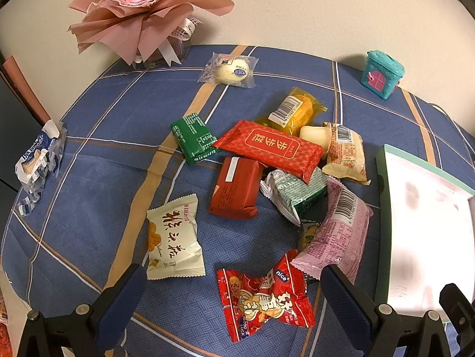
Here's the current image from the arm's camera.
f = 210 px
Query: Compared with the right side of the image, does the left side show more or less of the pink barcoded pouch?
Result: Less
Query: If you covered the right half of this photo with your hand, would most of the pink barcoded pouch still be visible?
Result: No
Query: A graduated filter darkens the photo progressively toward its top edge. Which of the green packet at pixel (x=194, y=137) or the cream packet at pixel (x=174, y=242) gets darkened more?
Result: The green packet
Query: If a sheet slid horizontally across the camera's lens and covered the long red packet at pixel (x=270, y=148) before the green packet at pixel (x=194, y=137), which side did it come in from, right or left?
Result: Right
